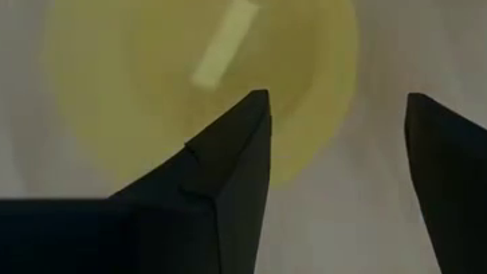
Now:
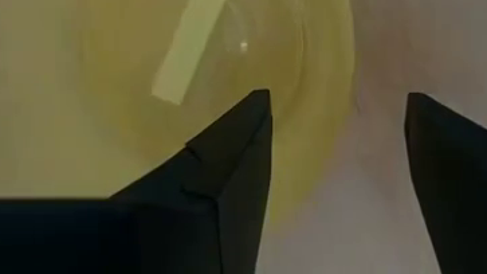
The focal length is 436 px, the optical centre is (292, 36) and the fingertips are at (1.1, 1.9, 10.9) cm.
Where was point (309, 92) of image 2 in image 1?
[315, 89]
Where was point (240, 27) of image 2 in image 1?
[267, 36]
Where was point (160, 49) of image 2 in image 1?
[203, 47]
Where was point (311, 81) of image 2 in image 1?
[318, 81]
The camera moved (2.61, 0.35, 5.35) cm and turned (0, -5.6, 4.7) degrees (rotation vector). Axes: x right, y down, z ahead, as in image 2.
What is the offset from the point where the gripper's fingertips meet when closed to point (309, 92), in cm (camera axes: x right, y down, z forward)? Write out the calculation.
Same point in image 1: (315, 89)
Lens distortion: small
With the camera's turn undone = (315, 89) rotated by (0, 5.6, -4.7) degrees = (362, 86)
Parallax in x = 362 − 309 = 53 px
Pixels from centre = 362 − 292 = 70 px
Depth = (focal length × move right − pixels from centre × move ahead) ÷ parallax = (436 × 2.61 − 70 × 5.35) ÷ 53 = (1137.96 − 374.5) ÷ 53 = 763.46 ÷ 53 = 14.4 cm
Right of the camera = (x − centre x) × depth ÷ focal length = (309 − 292) × 14.4 ÷ 436 = 0.6 cm
Down from the camera = (y − centre y) × depth ÷ focal length = (92 − 36) × 14.4 ÷ 436 = 1.8 cm
Offset = (right, down, depth) − fingertips = (0.6, 1.8, 14.4) − (1.1, 1.9, 10.9) = (-0.5, -0.1, 3.5) cm
Between the fingers? no
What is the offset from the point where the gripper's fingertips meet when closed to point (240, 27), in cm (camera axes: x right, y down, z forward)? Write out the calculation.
Same point in image 1: (267, 36)
Lens distortion: small
With the camera's turn undone = (267, 36) rotated by (0, 5.6, -4.7) degrees = (310, 36)
Parallax in x = 310 − 240 = 70 px
Pixels from centre = 310 − 292 = 18 px
Depth = (focal length × move right − pixels from centre × move ahead) ÷ parallax = (436 × 2.61 − 18 × 5.35) ÷ 70 = (1137.96 − 96.3) ÷ 70 = 1041.66 ÷ 70 = 14.9 cm
Right of the camera = (x − centre x) × depth ÷ focal length = (240 − 292) × 14.9 ÷ 436 = -1.8 cm
Down from the camera = (y − centre y) × depth ÷ focal length = (27 − 36) × 14.9 ÷ 436 = -0.3 cm
Offset = (right, down, depth) − fingertips = (-1.8, -0.3, 14.9) − (1.1, 1.9, 10.9) = (-2.9, -2.2, 4.0) cm
Between the fingers? no
